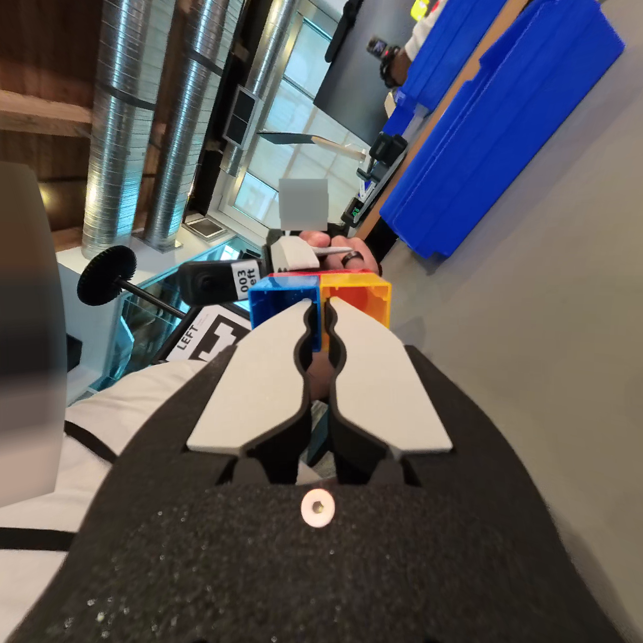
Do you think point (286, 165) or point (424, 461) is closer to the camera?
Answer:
point (424, 461)
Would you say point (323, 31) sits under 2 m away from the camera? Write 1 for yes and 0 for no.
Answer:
0
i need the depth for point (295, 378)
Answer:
0.08 m
